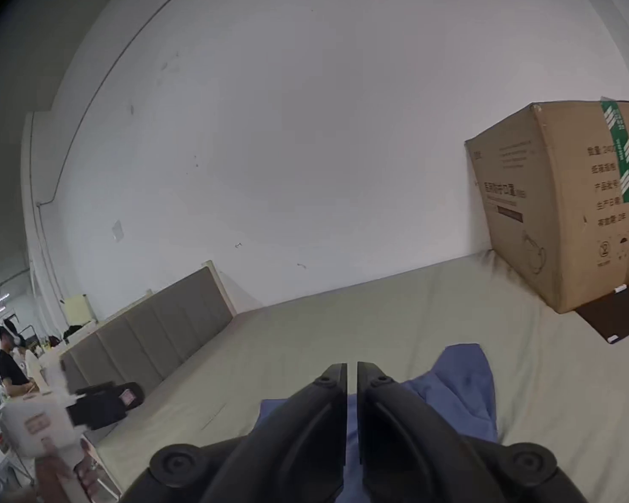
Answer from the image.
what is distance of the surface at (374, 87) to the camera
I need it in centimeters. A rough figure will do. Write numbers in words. Ninety centimetres.
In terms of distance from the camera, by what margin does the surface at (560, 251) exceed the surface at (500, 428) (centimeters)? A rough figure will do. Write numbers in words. Eleven centimetres.
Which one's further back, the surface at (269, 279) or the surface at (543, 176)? The surface at (269, 279).
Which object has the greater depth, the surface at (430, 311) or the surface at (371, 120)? The surface at (371, 120).
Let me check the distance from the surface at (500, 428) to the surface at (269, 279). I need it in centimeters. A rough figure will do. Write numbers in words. One hundred twenty-five centimetres.
